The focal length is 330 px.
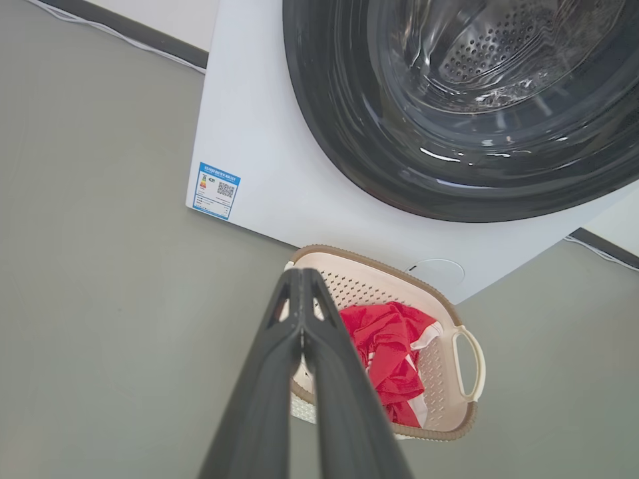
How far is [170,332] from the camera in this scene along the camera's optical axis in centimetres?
45.8

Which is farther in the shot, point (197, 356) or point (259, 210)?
point (259, 210)

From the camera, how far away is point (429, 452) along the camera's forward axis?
0.519m

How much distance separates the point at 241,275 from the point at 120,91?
50.4 cm

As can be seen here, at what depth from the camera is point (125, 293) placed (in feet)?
1.515

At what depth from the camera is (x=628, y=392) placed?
897 millimetres

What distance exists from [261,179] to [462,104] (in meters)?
0.320

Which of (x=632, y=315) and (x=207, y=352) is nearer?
(x=207, y=352)

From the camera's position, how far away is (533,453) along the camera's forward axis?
617mm

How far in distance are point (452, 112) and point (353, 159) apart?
147 millimetres

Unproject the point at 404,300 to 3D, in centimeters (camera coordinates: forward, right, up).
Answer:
(55.2, 14.2, -10.3)

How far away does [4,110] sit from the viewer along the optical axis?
538 millimetres

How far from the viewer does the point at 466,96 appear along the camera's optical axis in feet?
1.484

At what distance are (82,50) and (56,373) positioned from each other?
723 mm

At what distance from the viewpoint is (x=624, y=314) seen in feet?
3.801

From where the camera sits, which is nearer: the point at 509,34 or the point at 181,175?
the point at 509,34

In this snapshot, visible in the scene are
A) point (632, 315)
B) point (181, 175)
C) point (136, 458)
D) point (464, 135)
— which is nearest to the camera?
point (136, 458)

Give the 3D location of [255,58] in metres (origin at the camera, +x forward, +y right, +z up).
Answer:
(0.432, -0.085, 0.238)

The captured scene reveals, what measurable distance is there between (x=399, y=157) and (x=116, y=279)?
448mm

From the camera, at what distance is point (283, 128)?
1.606 feet

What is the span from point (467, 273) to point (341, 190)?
1.033 feet

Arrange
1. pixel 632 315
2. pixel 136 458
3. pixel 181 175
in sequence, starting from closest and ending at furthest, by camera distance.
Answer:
1. pixel 136 458
2. pixel 181 175
3. pixel 632 315

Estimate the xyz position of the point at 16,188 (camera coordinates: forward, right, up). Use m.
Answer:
(0.477, -0.472, 0.081)
